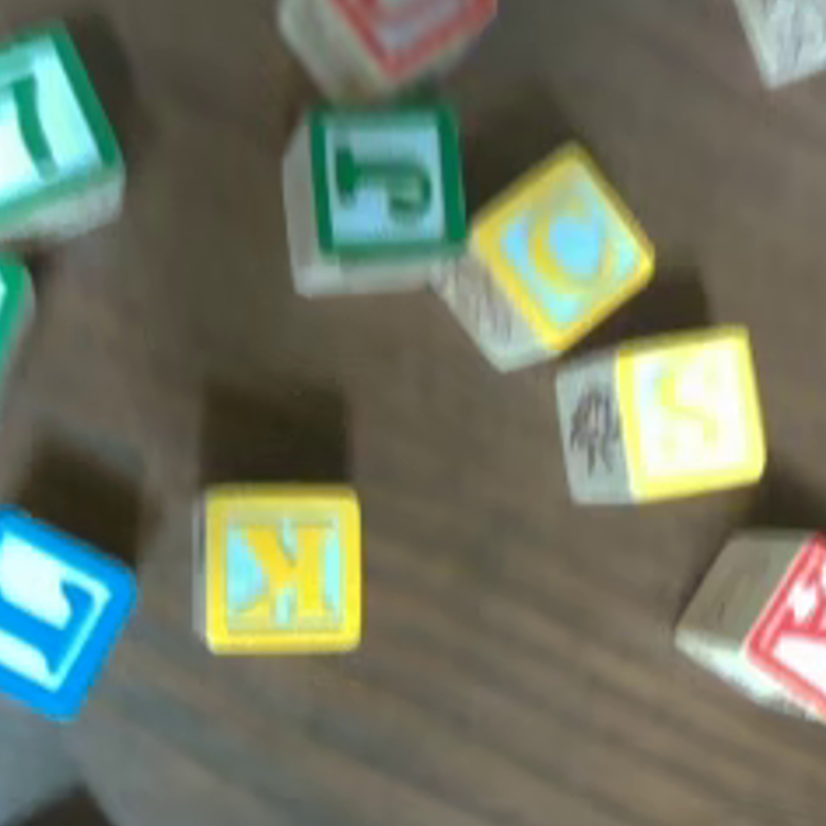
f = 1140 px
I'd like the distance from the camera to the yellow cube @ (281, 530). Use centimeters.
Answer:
roughly 21.9 centimeters
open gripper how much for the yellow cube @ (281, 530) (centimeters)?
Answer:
roughly 3.1 centimeters
